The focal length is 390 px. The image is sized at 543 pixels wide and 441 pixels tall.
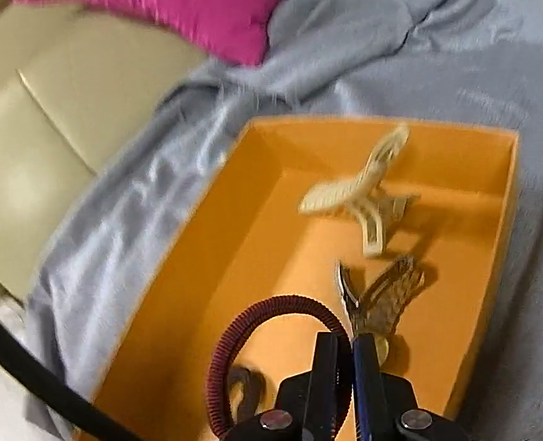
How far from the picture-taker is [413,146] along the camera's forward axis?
0.766 ft

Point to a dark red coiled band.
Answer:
(260,316)

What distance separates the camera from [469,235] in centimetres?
22.1

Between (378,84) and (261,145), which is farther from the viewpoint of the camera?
(378,84)

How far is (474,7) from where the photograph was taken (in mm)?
388

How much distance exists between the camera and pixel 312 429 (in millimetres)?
76

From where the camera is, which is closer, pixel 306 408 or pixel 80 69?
pixel 306 408

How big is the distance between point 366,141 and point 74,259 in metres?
0.372

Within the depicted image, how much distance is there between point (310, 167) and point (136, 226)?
216 mm

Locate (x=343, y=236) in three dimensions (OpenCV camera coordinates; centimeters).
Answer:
(5.0, 1.1, 26.7)

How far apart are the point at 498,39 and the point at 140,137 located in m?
0.462

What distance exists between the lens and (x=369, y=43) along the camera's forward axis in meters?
0.429

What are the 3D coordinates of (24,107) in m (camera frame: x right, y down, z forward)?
(-0.355, -0.159, 0.453)

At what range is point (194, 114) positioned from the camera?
19.41 inches

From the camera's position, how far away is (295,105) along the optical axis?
0.421 meters

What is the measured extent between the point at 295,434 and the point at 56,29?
24.99 inches

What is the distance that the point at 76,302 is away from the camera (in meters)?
0.393

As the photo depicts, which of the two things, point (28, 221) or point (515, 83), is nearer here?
point (515, 83)
